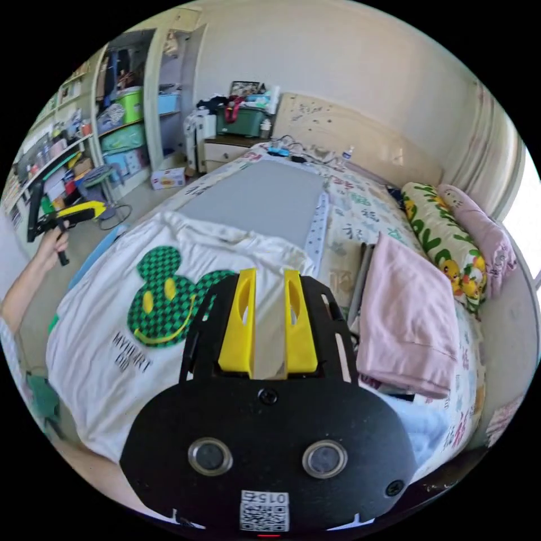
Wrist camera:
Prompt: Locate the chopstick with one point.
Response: Can't see any chopstick

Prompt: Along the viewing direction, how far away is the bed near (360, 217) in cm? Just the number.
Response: 83.8

